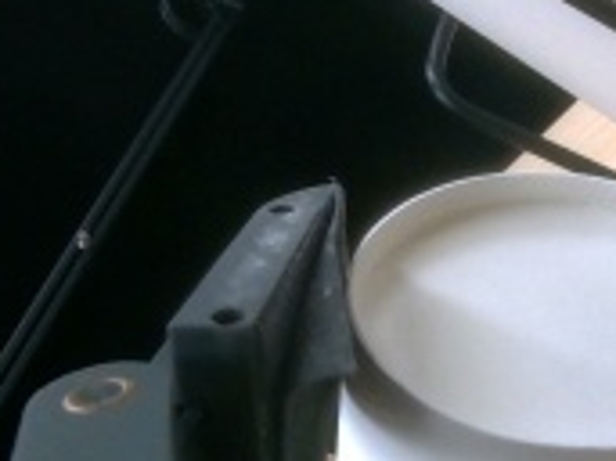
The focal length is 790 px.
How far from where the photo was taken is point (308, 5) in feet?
4.85

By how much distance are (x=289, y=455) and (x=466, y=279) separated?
3.6cm

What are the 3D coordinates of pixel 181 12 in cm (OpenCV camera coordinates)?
(-21.3, -38.4, 143.4)

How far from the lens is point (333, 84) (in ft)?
4.82

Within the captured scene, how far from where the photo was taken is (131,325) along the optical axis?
1339 millimetres

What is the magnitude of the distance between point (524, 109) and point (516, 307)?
1.47 m

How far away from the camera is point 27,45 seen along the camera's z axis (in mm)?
1386

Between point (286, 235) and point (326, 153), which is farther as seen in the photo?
point (326, 153)

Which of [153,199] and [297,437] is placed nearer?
[297,437]

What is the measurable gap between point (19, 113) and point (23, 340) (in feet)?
1.18

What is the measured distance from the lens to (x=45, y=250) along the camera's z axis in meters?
1.33

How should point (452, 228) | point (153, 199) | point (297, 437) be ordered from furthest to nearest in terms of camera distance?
point (153, 199) > point (452, 228) > point (297, 437)

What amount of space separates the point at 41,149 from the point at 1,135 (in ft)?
0.20

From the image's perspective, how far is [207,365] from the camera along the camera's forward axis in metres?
0.07

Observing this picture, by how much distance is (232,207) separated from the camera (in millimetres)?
1400

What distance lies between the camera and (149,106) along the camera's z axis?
4.607 feet

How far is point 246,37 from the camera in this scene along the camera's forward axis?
146.4 centimetres

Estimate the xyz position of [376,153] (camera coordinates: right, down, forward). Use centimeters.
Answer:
(13.0, -14.4, 145.5)

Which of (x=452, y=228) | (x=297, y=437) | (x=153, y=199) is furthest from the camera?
(x=153, y=199)

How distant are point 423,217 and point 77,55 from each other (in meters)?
1.37

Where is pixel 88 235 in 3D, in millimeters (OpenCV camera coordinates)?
(-329, 5, 1322)

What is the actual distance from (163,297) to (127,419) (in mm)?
1308
